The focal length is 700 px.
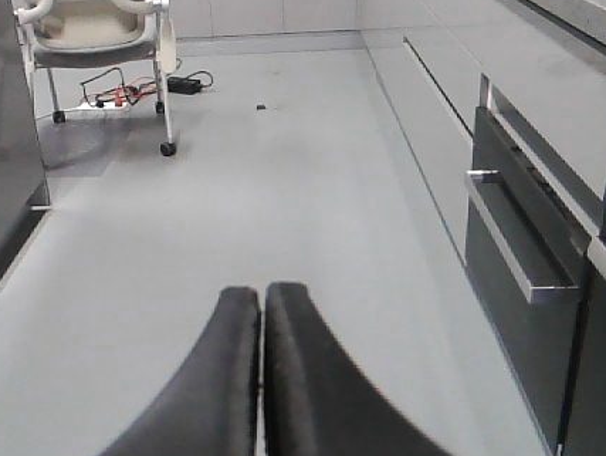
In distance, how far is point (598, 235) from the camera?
3.002 ft

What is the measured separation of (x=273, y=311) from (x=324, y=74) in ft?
11.16

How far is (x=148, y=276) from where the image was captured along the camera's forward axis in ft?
6.12

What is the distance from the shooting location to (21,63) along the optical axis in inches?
80.69

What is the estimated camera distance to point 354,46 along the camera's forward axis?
384.3cm

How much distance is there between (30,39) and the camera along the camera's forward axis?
2.39 m

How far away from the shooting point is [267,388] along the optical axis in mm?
111

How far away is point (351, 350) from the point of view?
5.217 ft

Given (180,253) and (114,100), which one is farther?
(114,100)

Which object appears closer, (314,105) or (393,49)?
(393,49)

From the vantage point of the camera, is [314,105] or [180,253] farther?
[314,105]

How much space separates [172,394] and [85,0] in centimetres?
248.2

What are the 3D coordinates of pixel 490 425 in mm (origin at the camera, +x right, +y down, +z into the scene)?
(350, 368, 1392)

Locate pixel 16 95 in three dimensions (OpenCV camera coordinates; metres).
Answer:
(-0.841, -0.386, 1.998)

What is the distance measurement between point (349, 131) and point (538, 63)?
1.69 metres

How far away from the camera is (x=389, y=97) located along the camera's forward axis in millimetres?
2952

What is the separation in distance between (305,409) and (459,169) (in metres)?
1.72
